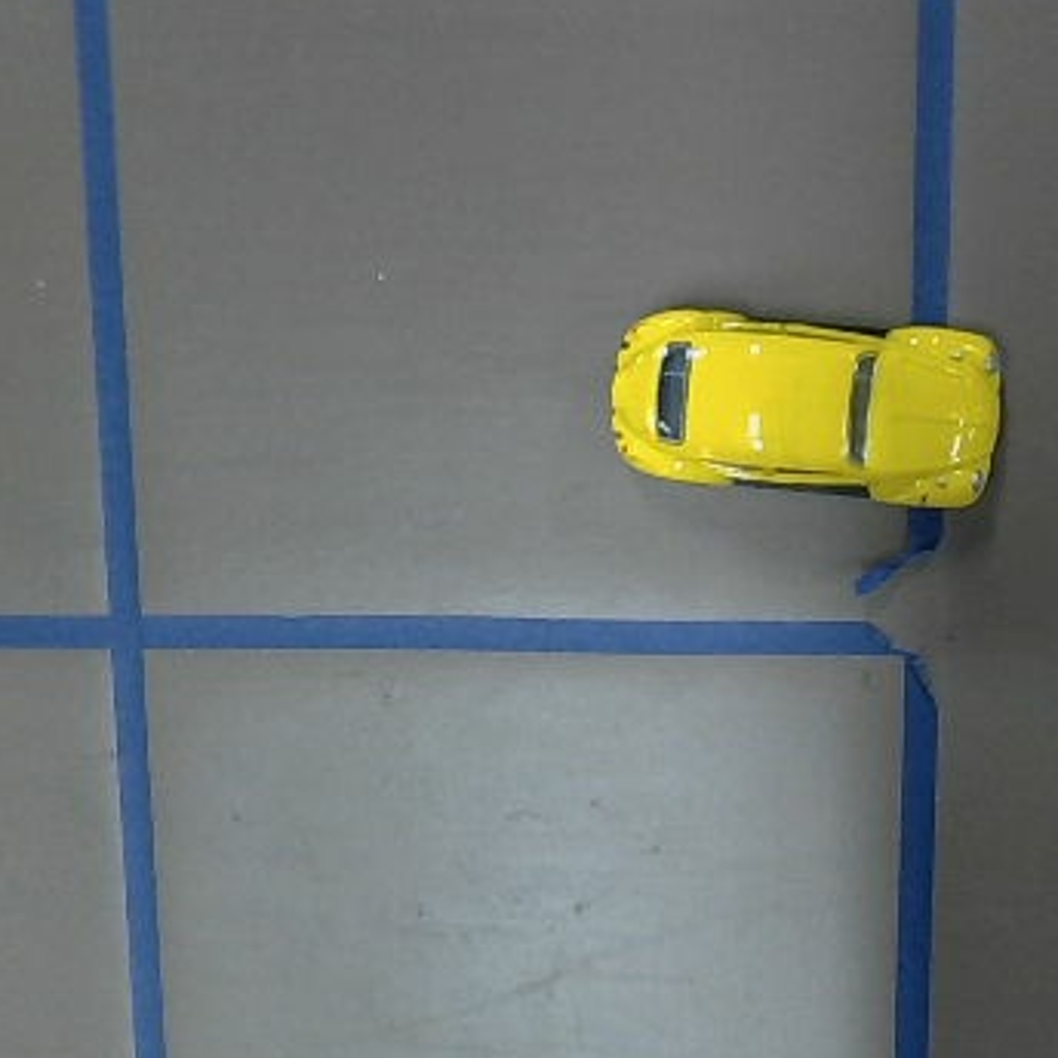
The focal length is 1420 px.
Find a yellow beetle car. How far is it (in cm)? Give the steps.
Position in the image: (724, 401)
Edge pixels: (612, 393), (999, 421)
Span in the image = √((999 - 612)² + (421 - 393)²) = 388 px
Physical span ≈ 10.6 cm
Distance from the camera = focal length · physical span / span in the image = 1420 · 10.6 / 388 = 38.8 cm
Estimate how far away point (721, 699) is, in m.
0.421
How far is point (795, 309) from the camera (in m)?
0.404
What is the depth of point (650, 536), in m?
0.417
